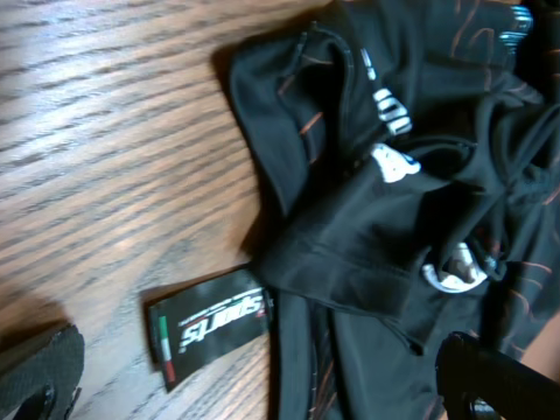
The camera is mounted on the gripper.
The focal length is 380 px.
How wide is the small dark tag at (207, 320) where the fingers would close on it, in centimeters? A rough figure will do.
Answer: 4 centimeters.
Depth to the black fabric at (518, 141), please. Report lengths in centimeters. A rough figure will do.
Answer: 15 centimeters.
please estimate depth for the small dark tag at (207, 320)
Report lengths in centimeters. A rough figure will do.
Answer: 12 centimeters.
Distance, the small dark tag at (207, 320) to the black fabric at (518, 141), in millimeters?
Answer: 137 millimeters.
